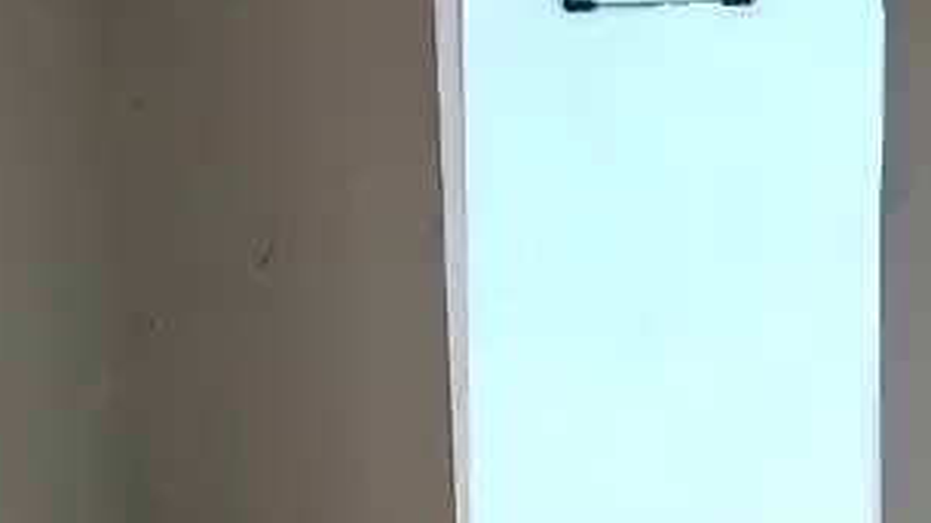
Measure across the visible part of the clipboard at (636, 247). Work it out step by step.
Physical size ≈ 22.2 cm
Endpoints: (444, 255), (879, 239)
Size in pixels = sqrt((879 - 444)^2 + (255 - 239)^2) = 435 px
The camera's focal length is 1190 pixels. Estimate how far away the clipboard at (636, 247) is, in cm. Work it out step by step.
Distance = focal length * physical size / size in pixels = 1190 * 22.2 / 435 = 60.7 cm
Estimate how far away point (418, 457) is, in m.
0.616
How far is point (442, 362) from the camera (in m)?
0.611
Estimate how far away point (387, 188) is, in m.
0.602
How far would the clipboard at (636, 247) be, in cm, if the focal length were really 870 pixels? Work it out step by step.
Distance = focal length * physical size / size in pixels = 870 * 22.2 / 435 = 44.4 cm
